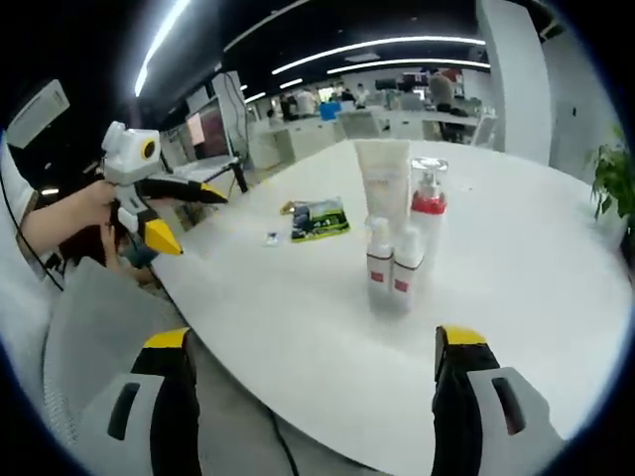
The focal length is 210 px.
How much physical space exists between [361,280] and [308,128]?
277.5 cm

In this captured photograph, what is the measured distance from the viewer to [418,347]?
7.60 inches

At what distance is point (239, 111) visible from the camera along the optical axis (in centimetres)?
371.4

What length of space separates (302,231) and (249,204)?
0.926 ft

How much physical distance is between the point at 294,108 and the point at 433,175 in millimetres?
5105

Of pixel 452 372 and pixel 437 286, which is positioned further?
pixel 437 286

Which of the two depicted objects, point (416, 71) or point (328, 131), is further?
point (416, 71)

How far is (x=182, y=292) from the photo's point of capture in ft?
1.175

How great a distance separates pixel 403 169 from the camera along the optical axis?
7.65 inches

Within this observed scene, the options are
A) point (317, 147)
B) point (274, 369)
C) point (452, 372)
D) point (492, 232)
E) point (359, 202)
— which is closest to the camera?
point (452, 372)

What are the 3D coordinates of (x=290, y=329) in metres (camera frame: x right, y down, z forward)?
(-0.031, 0.118, 0.255)

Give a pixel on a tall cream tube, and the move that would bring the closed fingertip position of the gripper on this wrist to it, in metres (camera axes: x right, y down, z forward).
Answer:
(382, 178), offset (0.062, -0.120, 0.084)

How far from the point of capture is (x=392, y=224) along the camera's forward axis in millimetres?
233

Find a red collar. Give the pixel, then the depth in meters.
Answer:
(426, 204), 0.191 meters

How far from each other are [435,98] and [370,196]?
451.4 cm

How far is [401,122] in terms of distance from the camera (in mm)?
1937

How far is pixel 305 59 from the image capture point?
3776 mm

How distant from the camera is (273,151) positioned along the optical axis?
3.508m

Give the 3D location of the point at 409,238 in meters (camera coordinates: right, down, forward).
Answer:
(0.088, 0.000, 0.182)
